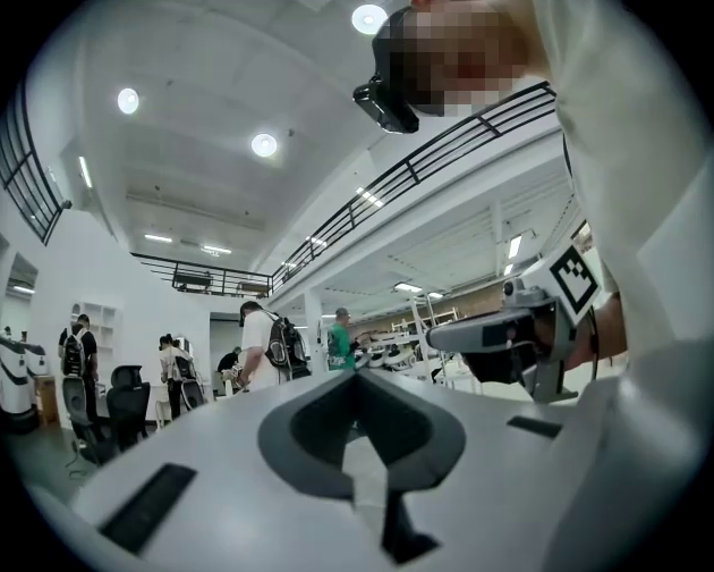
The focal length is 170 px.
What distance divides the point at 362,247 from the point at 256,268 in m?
6.236

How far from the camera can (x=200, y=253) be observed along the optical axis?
19.065 ft

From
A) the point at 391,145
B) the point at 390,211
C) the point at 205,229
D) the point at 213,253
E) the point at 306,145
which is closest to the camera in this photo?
the point at 390,211

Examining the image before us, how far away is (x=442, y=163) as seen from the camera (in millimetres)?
1870

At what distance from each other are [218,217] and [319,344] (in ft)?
18.553

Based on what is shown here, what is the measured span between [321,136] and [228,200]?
11.437 feet

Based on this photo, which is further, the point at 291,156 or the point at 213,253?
the point at 213,253

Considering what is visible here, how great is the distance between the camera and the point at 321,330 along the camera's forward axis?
3.114 metres

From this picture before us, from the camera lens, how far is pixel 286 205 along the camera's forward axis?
15.601 feet

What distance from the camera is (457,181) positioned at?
153.2 centimetres

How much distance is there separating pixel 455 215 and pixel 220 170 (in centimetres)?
565.4

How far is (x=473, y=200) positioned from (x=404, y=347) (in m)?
2.075

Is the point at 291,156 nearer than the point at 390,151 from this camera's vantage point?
No

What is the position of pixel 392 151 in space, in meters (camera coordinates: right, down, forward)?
(0.650, -2.454, 2.600)

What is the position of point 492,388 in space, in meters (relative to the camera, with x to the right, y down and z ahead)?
(2.649, 2.014, 2.513)

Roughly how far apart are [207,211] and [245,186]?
1.756 metres

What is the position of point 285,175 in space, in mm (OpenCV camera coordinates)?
(-2051, -3159, 4151)

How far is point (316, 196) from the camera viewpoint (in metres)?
3.979

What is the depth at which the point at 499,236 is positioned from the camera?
2413mm

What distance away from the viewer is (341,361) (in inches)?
84.58

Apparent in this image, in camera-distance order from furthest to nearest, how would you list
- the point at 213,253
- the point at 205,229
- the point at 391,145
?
the point at 213,253
the point at 205,229
the point at 391,145

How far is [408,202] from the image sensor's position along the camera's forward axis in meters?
1.863

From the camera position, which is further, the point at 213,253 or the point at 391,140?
the point at 213,253
